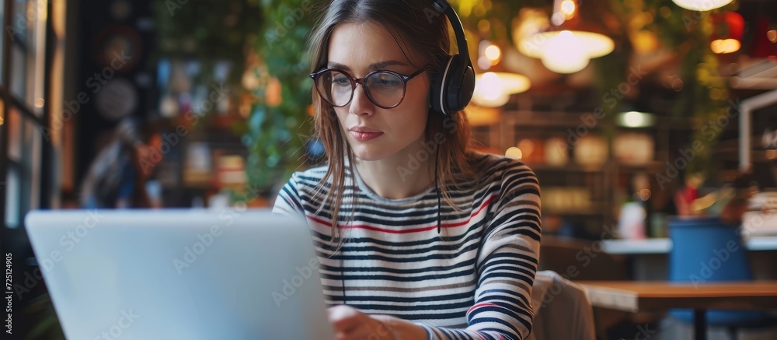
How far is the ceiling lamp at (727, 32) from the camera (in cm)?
317.2
